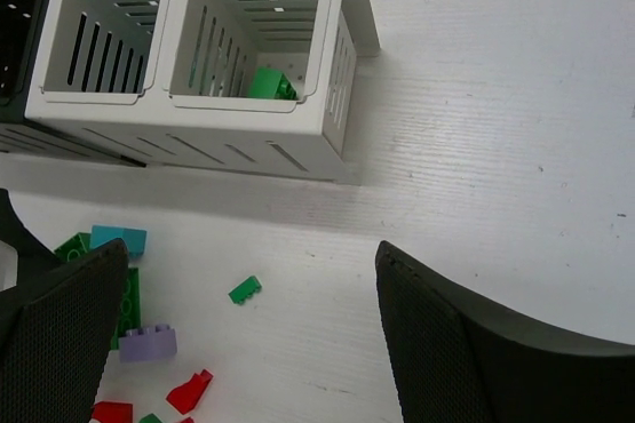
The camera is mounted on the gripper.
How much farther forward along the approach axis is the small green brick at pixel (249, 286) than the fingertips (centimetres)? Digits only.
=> 8.3
